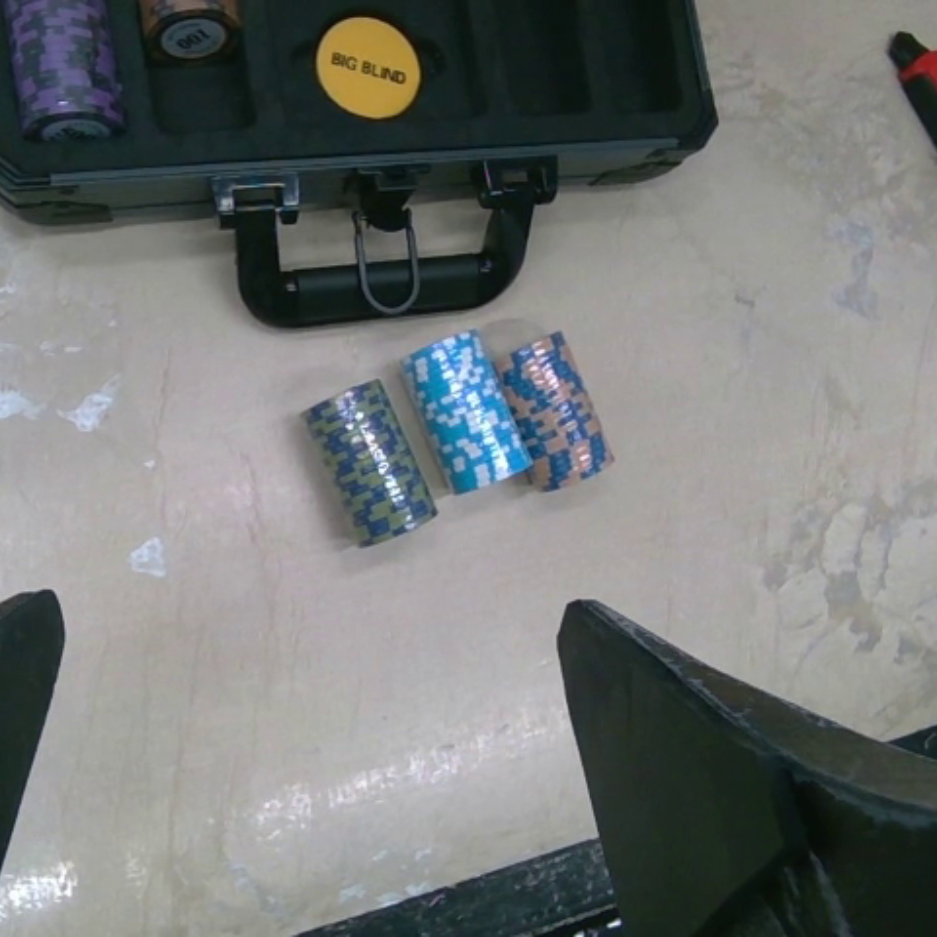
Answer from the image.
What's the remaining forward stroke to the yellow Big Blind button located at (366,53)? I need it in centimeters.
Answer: 31.0 cm
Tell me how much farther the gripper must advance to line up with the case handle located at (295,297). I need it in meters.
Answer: 0.227 m
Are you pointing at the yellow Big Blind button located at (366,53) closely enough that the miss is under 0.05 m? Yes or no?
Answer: yes
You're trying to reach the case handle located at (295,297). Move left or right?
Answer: left
